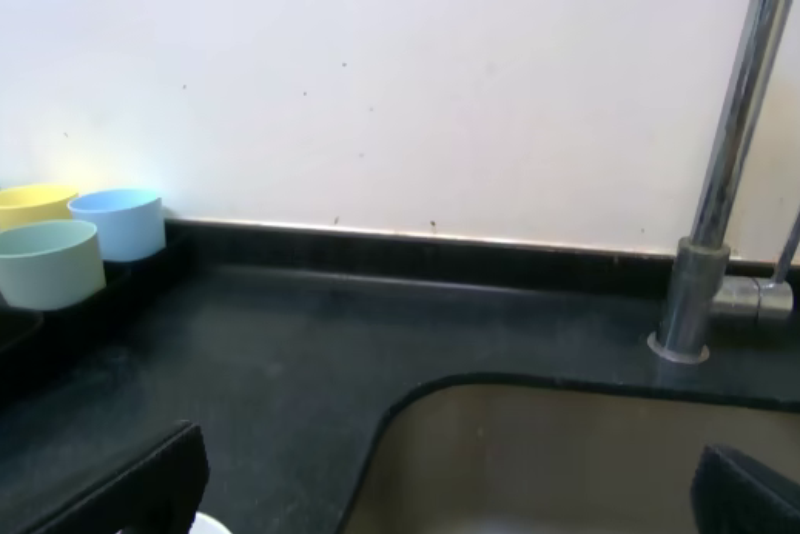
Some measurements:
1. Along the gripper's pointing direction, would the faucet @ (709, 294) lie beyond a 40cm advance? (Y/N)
N
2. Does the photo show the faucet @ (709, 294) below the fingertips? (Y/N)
N.
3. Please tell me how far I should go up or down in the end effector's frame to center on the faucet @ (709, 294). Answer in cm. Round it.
It's 10cm down in the gripper's frame.
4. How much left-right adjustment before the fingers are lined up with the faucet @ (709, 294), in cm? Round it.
From here, 18cm to the right.
